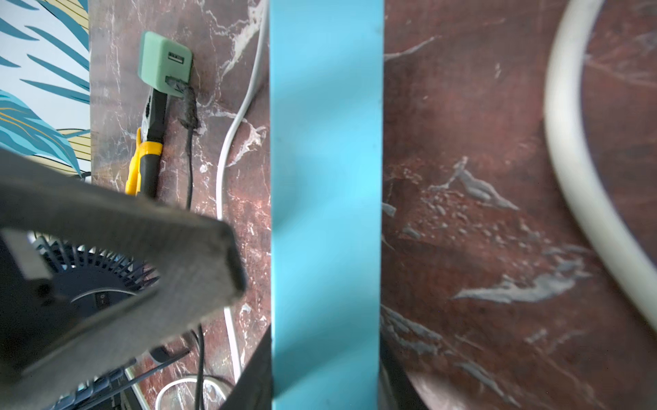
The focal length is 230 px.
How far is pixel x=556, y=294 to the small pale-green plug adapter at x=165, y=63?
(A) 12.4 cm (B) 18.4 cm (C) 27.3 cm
(C)
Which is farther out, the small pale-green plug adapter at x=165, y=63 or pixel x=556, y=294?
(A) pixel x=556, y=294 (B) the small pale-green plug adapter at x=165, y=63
(B)
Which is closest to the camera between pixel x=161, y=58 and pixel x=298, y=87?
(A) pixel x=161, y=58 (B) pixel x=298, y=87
(B)
